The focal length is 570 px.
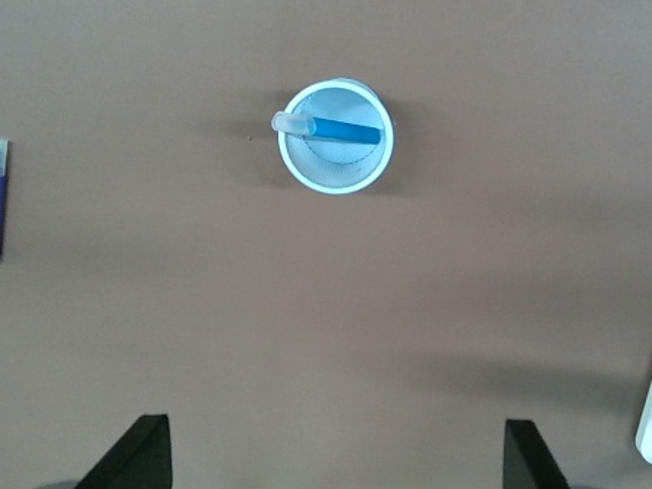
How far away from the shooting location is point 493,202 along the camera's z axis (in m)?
0.549

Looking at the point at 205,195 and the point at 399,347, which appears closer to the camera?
the point at 205,195

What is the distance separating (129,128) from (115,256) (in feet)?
0.443

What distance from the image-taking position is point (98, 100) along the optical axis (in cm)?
54.9

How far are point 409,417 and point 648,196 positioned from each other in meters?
0.347

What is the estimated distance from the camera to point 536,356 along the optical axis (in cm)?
60.0

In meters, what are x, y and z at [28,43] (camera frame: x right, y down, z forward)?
(-0.271, -0.185, 0.537)

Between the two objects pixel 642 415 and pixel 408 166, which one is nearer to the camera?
pixel 408 166

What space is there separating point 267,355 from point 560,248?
1.078ft

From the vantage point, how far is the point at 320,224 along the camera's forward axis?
57.1 centimetres

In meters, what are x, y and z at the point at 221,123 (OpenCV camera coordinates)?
(-0.098, -0.115, 0.546)

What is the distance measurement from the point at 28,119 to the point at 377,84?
1.093ft

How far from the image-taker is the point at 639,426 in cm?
61.3

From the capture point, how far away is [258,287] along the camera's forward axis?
600 mm

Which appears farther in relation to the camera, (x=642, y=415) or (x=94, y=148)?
(x=642, y=415)

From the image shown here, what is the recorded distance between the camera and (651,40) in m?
0.486

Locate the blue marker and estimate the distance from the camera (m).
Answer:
[333,129], 0.474 m

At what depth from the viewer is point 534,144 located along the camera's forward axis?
20.72 inches
